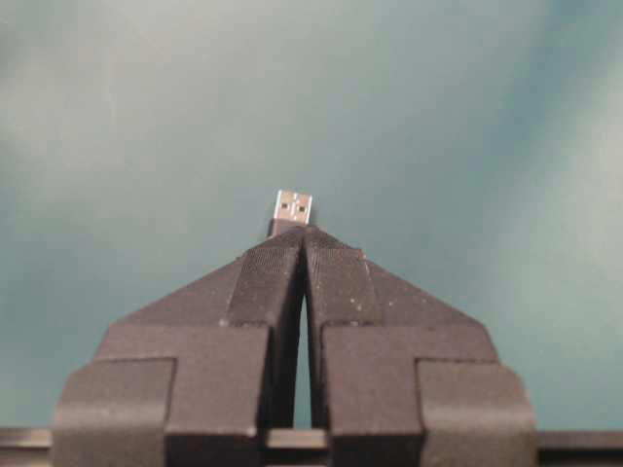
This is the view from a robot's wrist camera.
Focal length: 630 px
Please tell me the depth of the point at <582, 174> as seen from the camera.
214 mm.
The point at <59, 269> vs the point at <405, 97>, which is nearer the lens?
The point at <59, 269>.
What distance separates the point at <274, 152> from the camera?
200 mm.
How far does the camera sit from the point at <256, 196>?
196 mm.
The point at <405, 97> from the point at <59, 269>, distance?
123 mm.
